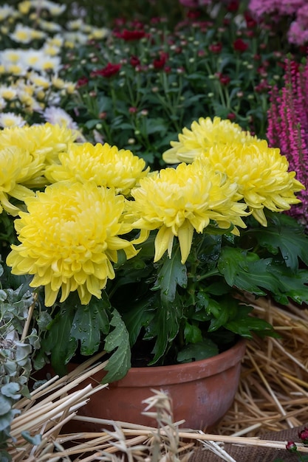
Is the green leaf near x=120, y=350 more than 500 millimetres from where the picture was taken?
yes
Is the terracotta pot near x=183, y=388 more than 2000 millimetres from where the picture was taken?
no
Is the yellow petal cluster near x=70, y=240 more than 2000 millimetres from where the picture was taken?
no
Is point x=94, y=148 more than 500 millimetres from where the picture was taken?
yes
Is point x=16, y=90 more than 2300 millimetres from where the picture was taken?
no
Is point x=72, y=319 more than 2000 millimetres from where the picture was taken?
no
